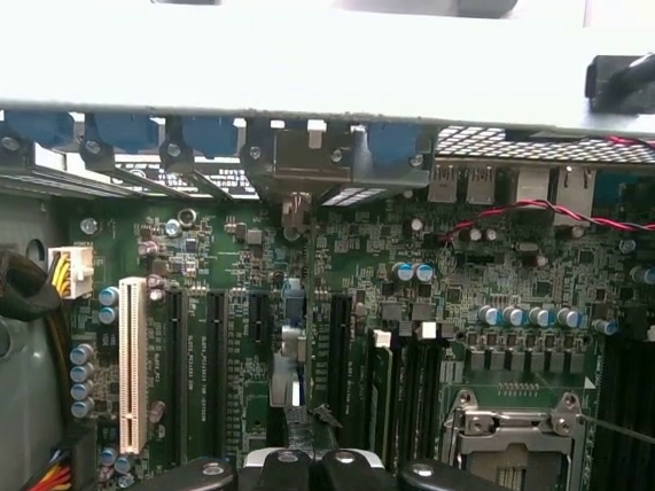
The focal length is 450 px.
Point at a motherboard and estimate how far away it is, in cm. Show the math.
Position in the image: (437, 327)
Endpoints: (72, 325), (605, 344)
Span in pixels = √((605 - 72)² + (344 - 325)²) = 533 px
Real span ≈ 27.4 cm
Distance = focal length · real span / span in pixels = 450 · 27.4 / 533 = 23.1 cm
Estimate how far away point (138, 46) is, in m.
0.07
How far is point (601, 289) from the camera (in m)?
0.23
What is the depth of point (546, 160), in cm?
18.6
